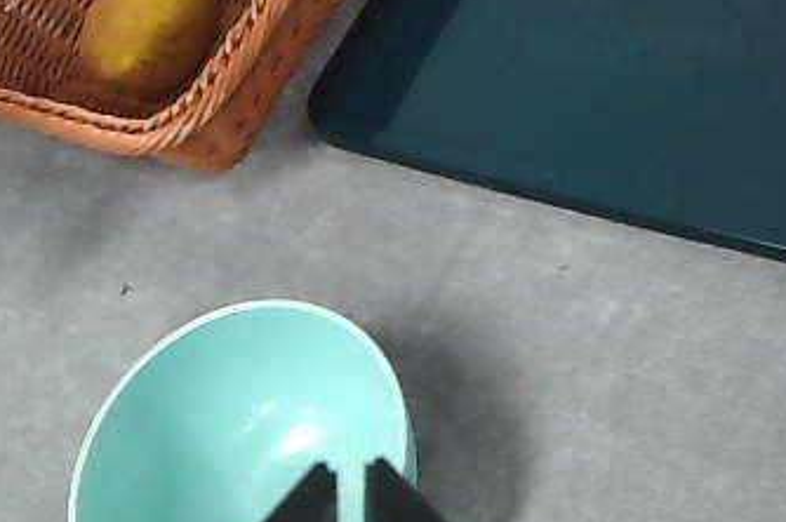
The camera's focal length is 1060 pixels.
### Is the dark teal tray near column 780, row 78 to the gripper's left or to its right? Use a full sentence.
To line up with the dark teal tray, the gripper must shift right.

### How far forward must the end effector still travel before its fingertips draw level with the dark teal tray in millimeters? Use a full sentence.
Along the tool axis, the dark teal tray sits beyond the tool tip by 292 mm.

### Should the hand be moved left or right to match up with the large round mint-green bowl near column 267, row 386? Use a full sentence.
From the hand's current position, the large round mint-green bowl is to the left.

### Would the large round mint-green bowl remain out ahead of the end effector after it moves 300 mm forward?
Nope.

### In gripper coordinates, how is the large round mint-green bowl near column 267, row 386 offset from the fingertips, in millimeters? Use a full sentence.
It's 30 mm left, 121 mm down and 243 mm forward in the gripper's frame.

